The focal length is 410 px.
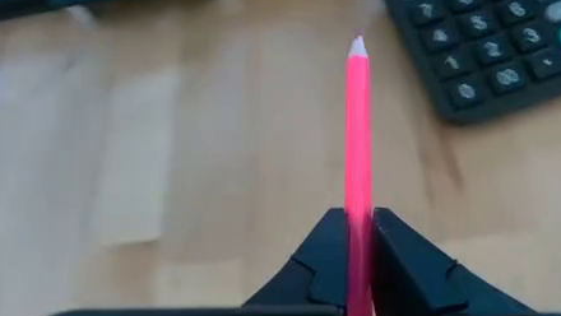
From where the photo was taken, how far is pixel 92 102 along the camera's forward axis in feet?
0.937

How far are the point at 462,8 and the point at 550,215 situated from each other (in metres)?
0.116

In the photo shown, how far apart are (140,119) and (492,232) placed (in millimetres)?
213

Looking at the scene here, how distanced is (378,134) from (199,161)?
0.337ft

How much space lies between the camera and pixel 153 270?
222 mm

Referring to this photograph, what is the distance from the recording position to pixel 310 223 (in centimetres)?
21.0

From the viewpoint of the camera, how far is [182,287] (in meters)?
0.214

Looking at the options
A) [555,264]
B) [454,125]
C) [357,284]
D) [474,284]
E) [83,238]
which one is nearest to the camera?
[474,284]

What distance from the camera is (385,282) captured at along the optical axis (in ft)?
0.268

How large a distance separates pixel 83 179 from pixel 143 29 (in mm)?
114

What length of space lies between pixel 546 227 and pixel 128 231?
0.214 m

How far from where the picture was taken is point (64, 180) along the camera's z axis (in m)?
0.264

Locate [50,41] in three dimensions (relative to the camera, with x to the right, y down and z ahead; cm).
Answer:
(-16.8, -8.6, 32.4)

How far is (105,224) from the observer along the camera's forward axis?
243 mm

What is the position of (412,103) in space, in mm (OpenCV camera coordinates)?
(73, -30, 222)

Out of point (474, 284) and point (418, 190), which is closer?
point (474, 284)

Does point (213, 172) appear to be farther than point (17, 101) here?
No

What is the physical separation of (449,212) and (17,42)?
0.332m

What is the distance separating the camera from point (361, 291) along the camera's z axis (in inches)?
3.53

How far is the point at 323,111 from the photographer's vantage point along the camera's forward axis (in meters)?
0.236

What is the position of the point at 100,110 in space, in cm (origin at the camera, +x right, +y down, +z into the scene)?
(-11.5, -3.1, 28.1)

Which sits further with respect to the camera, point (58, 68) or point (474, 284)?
point (58, 68)

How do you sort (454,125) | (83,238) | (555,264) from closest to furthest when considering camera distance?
(555,264) → (454,125) → (83,238)
